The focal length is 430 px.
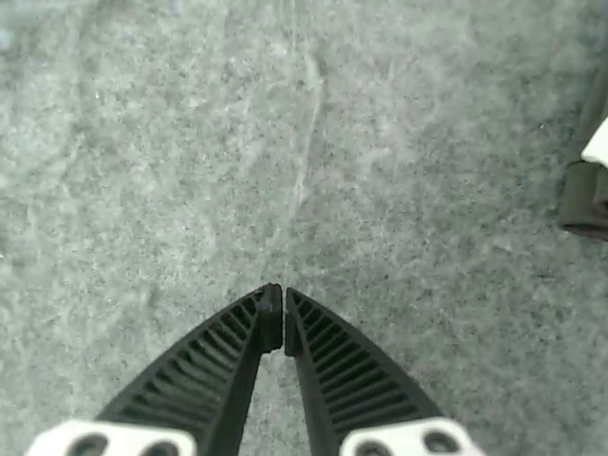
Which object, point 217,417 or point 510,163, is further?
point 510,163

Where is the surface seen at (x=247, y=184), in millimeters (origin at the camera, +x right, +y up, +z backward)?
(-22, 15, -143)

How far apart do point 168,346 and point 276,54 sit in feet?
0.340

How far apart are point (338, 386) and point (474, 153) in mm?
90

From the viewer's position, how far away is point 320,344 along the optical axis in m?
0.106

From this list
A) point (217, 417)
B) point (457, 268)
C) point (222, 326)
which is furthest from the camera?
point (457, 268)

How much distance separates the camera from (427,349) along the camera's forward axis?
135 millimetres

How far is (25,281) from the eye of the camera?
0.143 metres

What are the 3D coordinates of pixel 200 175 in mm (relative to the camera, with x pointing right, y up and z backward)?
(-38, 18, -144)

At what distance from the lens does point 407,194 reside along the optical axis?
14.1 centimetres

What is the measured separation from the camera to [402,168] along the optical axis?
141mm

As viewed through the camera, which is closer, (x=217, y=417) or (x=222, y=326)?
(x=217, y=417)

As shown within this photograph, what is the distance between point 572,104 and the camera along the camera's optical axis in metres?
0.141

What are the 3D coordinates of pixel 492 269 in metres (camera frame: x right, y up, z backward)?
(0.057, -0.013, -0.137)

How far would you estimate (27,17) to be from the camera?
0.500ft

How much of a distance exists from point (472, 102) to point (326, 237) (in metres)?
0.066

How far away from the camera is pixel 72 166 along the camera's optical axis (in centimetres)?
14.6

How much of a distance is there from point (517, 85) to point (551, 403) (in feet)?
0.335

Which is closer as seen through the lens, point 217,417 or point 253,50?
point 217,417

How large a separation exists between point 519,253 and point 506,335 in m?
0.026

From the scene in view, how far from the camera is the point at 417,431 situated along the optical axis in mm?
73

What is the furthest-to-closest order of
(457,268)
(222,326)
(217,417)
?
(457,268), (222,326), (217,417)

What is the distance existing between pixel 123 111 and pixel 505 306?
0.465 feet
